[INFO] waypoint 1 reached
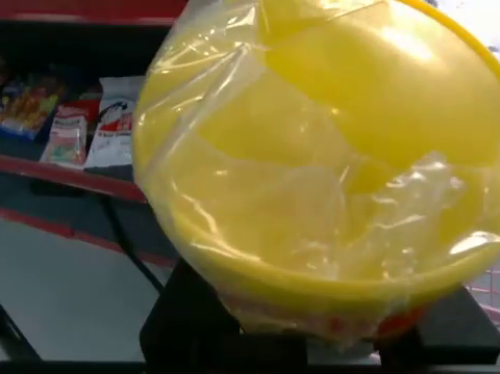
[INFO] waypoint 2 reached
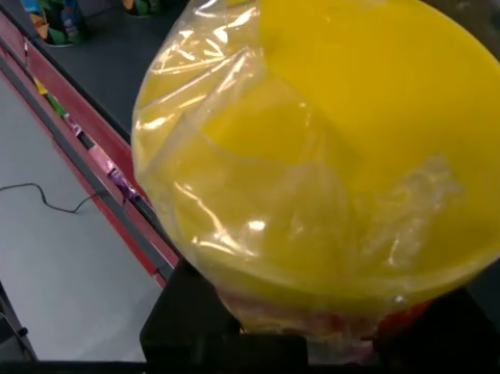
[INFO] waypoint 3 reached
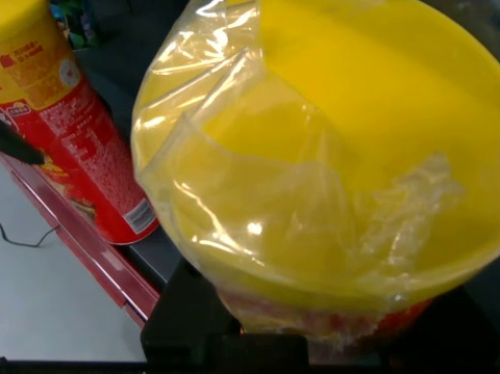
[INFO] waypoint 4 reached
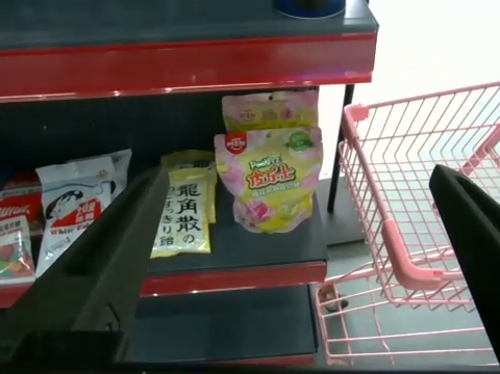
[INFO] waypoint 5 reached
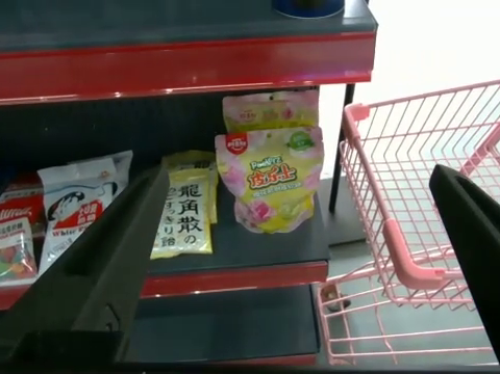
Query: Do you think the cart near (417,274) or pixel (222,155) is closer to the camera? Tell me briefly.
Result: The cart near (417,274) sits closer.
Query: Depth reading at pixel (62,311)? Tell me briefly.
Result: Close to 7.0 cm.
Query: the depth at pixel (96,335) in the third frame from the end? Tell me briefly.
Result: Maybe 113.8 cm.
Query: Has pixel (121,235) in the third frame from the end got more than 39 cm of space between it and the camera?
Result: No
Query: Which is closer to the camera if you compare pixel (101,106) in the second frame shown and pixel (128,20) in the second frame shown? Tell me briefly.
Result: Pixel (101,106) in the second frame shown.
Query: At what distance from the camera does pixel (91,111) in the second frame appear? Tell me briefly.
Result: Maybe 42.3 cm.
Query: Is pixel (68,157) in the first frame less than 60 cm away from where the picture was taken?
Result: No
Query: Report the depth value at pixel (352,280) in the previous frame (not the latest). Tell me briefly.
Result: Its depth is about 96.9 cm.
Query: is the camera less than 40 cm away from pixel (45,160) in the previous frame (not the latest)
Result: No
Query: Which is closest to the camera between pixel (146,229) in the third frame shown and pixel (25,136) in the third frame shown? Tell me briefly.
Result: Pixel (25,136) in the third frame shown sits closer.
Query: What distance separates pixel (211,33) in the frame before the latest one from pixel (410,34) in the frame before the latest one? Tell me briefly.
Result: Somewhere around 226.7 cm.
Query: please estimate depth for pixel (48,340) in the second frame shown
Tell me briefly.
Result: Estimated at 114.9 cm.
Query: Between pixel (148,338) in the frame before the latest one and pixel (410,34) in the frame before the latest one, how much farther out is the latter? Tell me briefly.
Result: 120.6 cm, approximately.
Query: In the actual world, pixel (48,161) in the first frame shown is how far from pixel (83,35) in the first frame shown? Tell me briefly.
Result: Roughly 30.9 cm in a straight line.
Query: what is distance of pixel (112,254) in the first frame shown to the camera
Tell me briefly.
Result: Looks like 118.2 cm.
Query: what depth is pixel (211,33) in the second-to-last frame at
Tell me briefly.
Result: Depth: 27.4 cm.
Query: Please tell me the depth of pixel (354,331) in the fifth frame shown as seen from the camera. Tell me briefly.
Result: Maybe 95.0 cm.
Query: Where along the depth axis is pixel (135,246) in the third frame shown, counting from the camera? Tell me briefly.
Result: Around 32.3 cm.
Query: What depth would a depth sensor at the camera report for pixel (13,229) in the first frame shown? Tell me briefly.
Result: Maybe 135.4 cm.
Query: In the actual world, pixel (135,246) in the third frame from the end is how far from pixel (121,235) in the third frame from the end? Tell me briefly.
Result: The distance is about 4.1 cm.
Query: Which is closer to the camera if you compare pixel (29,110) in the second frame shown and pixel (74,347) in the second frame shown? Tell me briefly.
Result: The closer one is pixel (74,347) in the second frame shown.
